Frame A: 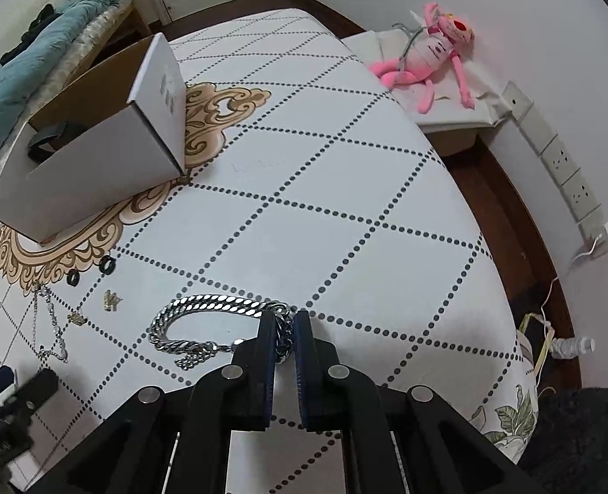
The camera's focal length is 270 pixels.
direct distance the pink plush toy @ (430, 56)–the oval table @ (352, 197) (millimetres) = 631
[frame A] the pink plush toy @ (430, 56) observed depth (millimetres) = 494
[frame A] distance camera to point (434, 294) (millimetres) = 130
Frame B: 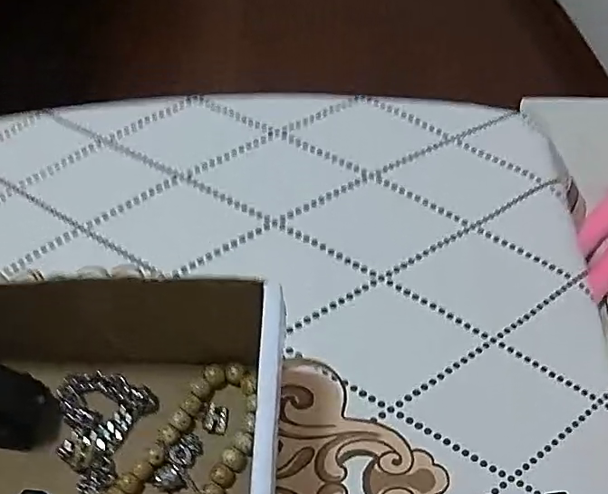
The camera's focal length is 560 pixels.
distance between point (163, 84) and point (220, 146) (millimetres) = 803
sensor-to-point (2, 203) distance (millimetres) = 305
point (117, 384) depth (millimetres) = 237
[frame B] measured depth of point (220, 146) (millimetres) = 326
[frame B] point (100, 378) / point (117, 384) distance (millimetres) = 9
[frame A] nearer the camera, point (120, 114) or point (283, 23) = point (120, 114)
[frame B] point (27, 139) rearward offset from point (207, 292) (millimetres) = 138
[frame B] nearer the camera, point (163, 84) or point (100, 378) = point (100, 378)
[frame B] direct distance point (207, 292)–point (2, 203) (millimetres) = 188
